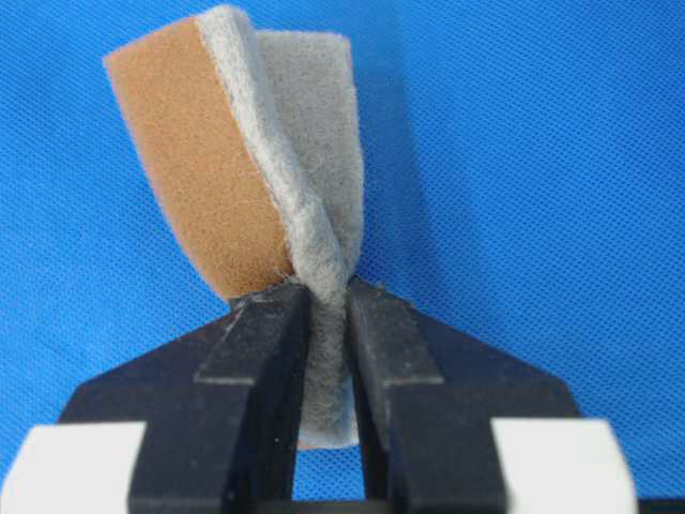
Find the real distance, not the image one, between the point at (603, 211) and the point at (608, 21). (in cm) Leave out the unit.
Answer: 5
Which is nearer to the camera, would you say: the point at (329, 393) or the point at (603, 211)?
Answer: point at (329, 393)
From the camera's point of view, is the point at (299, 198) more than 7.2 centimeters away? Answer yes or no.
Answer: Yes.
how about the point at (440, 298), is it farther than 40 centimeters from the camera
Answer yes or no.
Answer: No.
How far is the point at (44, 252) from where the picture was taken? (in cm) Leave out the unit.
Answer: 18
